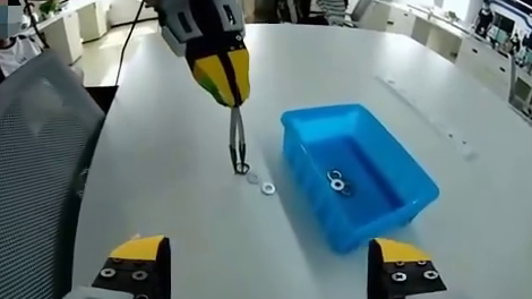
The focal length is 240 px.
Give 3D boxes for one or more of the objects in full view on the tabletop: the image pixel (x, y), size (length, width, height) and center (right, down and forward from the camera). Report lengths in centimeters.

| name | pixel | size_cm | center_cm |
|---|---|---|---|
| blue plastic bin | [389, 188] | [17.1, 13.0, 5.3] | [9.9, 2.3, 25.3] |

